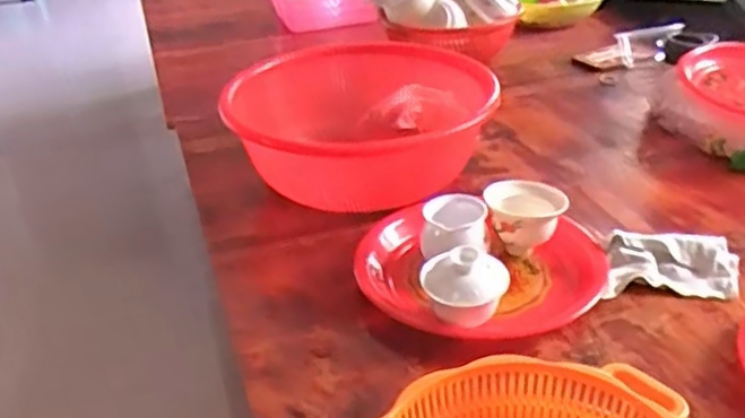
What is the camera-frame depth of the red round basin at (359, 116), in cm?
99.0
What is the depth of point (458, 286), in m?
0.674
